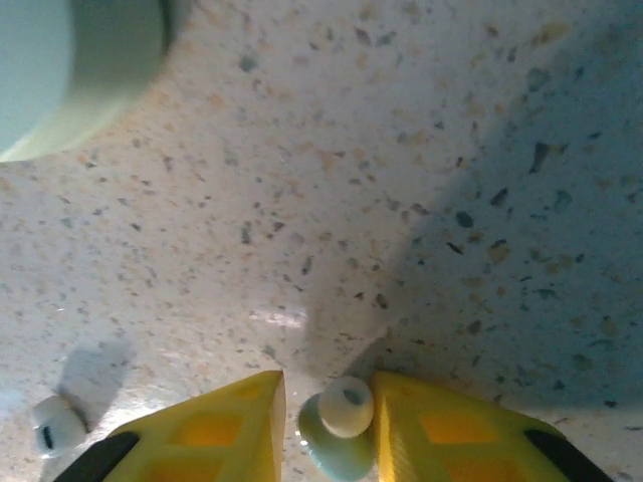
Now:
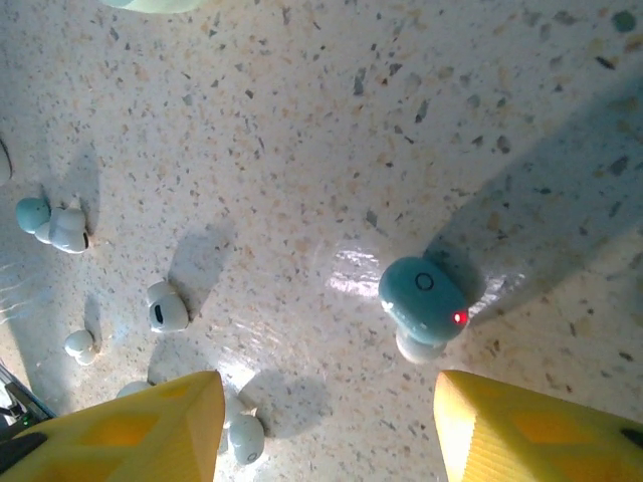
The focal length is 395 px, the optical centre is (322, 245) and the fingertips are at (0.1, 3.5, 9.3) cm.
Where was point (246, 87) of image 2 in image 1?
[132, 220]
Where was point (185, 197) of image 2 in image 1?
[72, 314]
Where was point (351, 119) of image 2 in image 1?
[241, 264]
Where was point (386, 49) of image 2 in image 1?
[269, 209]
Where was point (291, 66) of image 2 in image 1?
[178, 209]
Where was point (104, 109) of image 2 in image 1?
out of view
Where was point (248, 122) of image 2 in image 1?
[137, 252]
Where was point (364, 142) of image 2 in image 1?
[256, 285]
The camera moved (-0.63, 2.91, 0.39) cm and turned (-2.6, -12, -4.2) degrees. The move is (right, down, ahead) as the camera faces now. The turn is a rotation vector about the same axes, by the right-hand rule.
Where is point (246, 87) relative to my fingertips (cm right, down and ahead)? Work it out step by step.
Match in image 1: (132, 220)
Lens distortion: small
Corrected for the turn = (132, 220) rotated by (2.6, 12, 4.2) degrees = (228, 194)
Disparity in y = 194 - 87 = 107 px
Pixels from centre = 194 - 245 = -51 px
Depth = (focal length · move down - pixels from centre · move ahead) / disparity = (395 · 2.91 - (-51) · 0.39) / 107 = (1149.45 - (-19.89)) / 107 = 1169.34 / 107 = 10.9 cm
Right of the camera = (x - centre x) · depth / focal length = (246 - 322) · 10.9 / 395 = -2.1 cm
Down from the camera = (y - centre y) · depth / focal length = (87 - 245) · 10.9 / 395 = -4.4 cm
From the fingertips = (right, down, depth) - fingertips = (-2.1, -4.4, 10.9) - (0.1, 3.5, 9.3) = (-2.2, -7.9, 1.6) cm
Would closing now pinch that exact spot? no
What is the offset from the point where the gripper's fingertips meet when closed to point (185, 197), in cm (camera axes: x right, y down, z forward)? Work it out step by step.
Match in image 1: (72, 314)
Lens distortion: small
Corrected for the turn = (72, 314) rotated by (2.6, 12, 4.2) degrees = (173, 276)
Disparity in y = 276 - 197 = 79 px
Pixels from centre = 276 - 245 = 31 px
Depth = (focal length · move down - pixels from centre · move ahead) / disparity = (395 · 2.91 - 31 · 0.39) / 79 = (1149.45 - 12.09) / 79 = 1137.36 / 79 = 14.4 cm
Right of the camera = (x - centre x) · depth / focal length = (185 - 322) · 14.4 / 395 = -5.0 cm
Down from the camera = (y - centre y) · depth / focal length = (197 - 245) · 14.4 / 395 = -1.7 cm
From the fingertips = (right, down, depth) - fingertips = (-5.0, -1.7, 14.4) - (0.1, 3.5, 9.3) = (-5.1, -5.2, 5.1) cm
Would closing now pinch that exact spot? no
